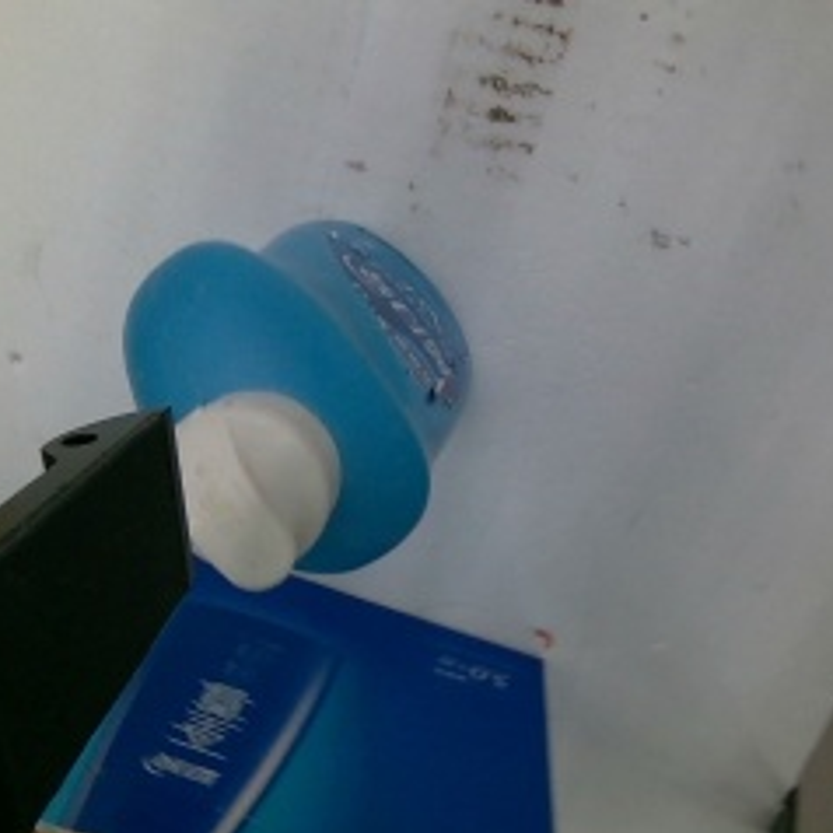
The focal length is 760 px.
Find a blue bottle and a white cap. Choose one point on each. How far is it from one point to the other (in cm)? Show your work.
Blue bottle: at (299, 351), depth ≈ 16.0 cm
White cap: at (257, 449), depth ≈ 13.3 cm
Difference across the image ≈ 2.0 cm
Depth difference = 16.0 − 13.3 = 2.7 cm
Straight-line distance = √(difference across the image² + depth difference²) = √(2.0² + 2.7²) = 3.4 cm
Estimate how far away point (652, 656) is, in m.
0.361
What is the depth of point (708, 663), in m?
0.361
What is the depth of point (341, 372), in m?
0.162
